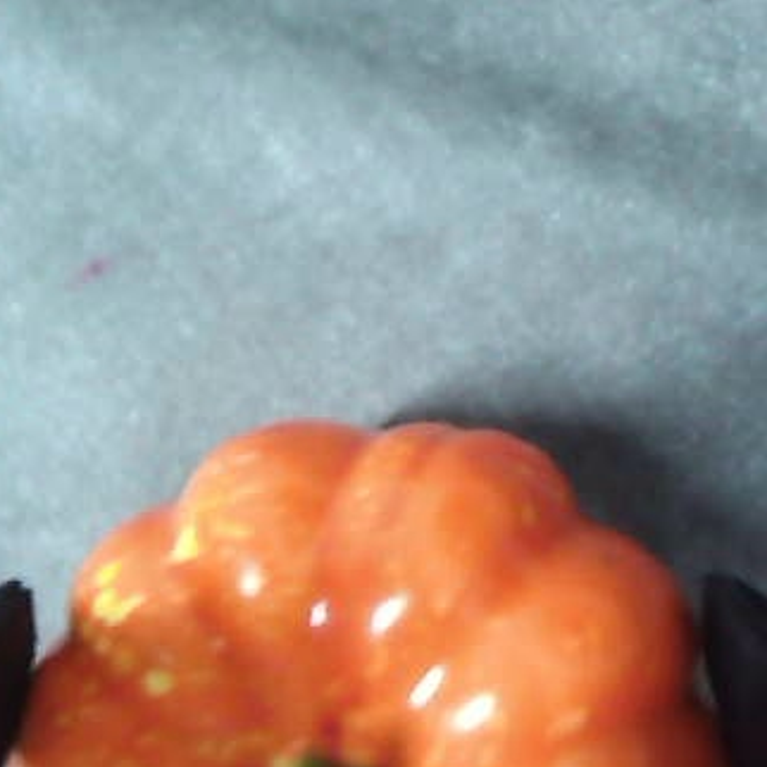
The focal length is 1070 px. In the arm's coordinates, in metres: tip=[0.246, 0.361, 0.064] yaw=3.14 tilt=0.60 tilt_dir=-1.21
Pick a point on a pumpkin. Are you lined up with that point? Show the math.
Pumpkin: pixel (375, 694)
Going straight down, the gripper lands at: (377, 614)
Error right in the picture ≈ 0.005 m
Error up in the picture ≈ -0.006 m
Picture right, in the arm's axes = (cos(yaw), sin(yaw)) = (cos(3.14), sin(3.14)) = (-1.000, 0.002)
Picture up, in the arm's axes = (-sin(yaw), cos(yaw)) = (-0.002, -1.000)
Move = error right × picture right + error up × picture up = 0.005 × (-1.000, 0.002) + (-0.006) × (-0.002, -1.000) = (-0.005, 0.006) m
New position = tip + move = (0.246, 0.361) + (-0.005, 0.006) = (0.241, 0.367) m
Distance to move = √((-0.005)² + 0.006²) = 0.008 m
Lined up (within 0.02 m)? 0.008 < 0.02, so yes
